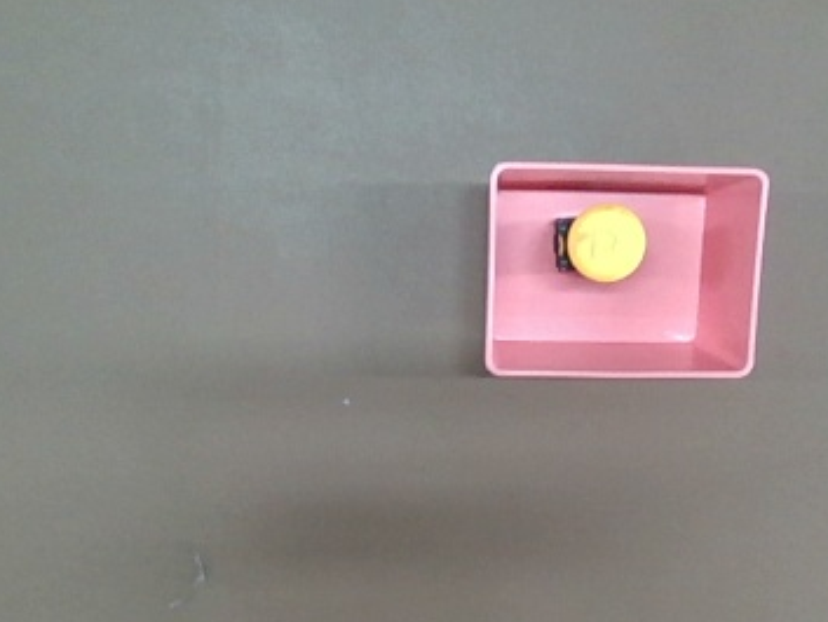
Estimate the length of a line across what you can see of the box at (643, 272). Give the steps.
Real size ≈ 15.0 cm
Edges: (488, 269), (757, 275)
Size in pixels = √((757 − 488)² + (275 − 269)²) = 269 px
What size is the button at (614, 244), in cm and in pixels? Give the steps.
Real size ≈ 4.1 cm
Edges: (564, 244), (646, 244)
Size in pixels = 646 − 564 = 82 px
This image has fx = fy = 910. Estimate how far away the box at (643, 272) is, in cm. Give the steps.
Depth = focal length × real size / size in pixels = 910 × 15.0 / 269 = 50.7 cm
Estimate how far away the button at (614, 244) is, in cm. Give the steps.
Depth = focal length × real size / size in pixels = 910 × 4.1 / 82 = 45.5 cm
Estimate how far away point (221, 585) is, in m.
0.56
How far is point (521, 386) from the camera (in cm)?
55.2
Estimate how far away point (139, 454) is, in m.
0.54
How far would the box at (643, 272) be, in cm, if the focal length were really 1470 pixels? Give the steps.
Depth = focal length × real size / size in pixels = 1470 × 15.0 / 269 = 82.0 cm
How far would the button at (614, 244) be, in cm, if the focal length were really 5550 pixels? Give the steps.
Depth = focal length × real size / size in pixels = 5550 × 4.1 / 82 = 277.5 cm
